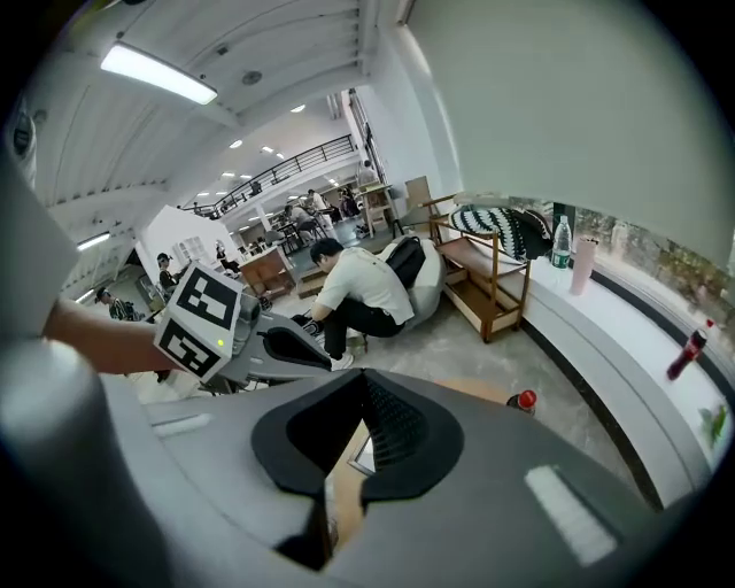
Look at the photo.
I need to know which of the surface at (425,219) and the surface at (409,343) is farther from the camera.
surface at (425,219)
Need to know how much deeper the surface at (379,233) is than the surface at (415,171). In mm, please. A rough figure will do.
1232
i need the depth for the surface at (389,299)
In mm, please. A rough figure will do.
1032
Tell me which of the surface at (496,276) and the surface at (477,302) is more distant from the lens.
surface at (477,302)
